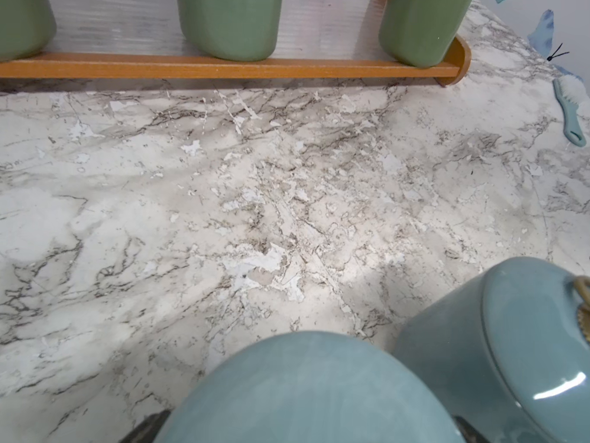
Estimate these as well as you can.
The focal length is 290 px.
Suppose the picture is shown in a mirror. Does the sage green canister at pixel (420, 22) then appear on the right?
no
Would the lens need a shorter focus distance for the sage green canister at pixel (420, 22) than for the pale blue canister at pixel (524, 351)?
no
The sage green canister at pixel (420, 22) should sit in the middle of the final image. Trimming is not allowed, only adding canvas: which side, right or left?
right
